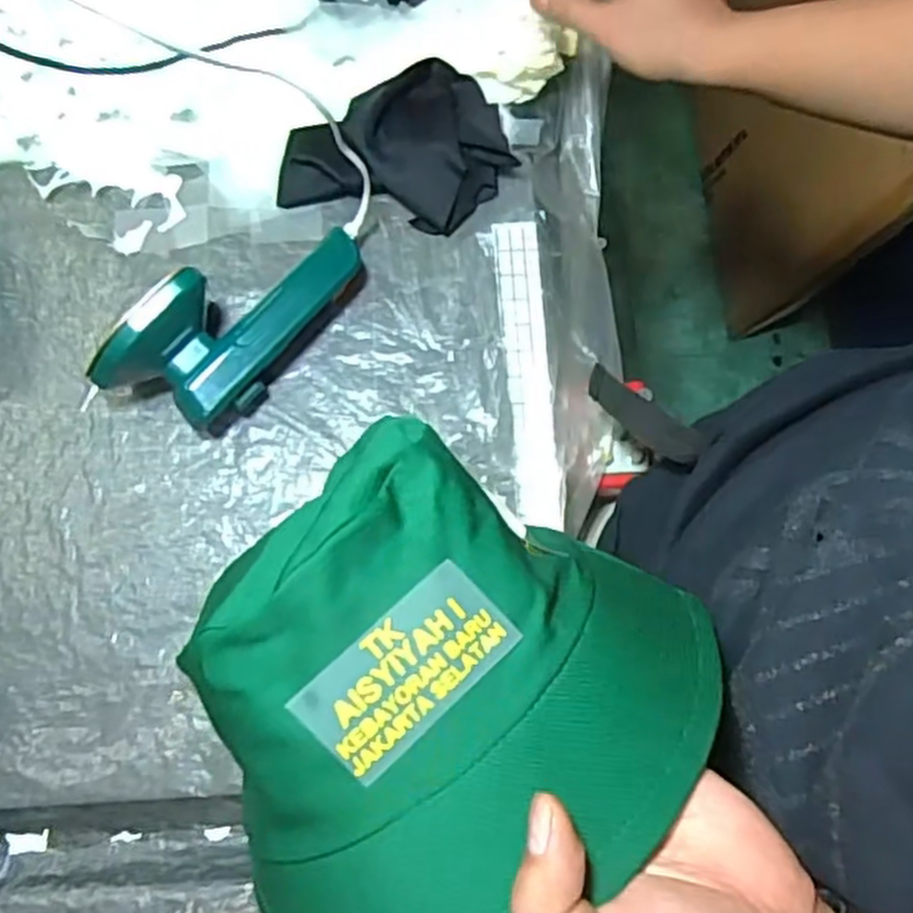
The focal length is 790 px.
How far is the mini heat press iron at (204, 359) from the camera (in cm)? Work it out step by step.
Edges: (343, 228), (189, 425)
Physical span across the line of sight ≈ 16.8 cm
Apparent span = √((343 - 189)² + (425 - 228)²) = 250 px
Depth = focal length · physical span / apparent span = 790 · 16.8 / 250 = 53.1 cm
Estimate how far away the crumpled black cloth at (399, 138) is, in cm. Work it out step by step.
Edges: (281, 162), (519, 161)
Physical span across the line of sight ≈ 17.7 cm
Apparent span = √((519 - 281)² + (162 - 161)²) = 238 px
Depth = focal length · physical span / apparent span = 790 · 17.7 / 238 = 58.8 cm
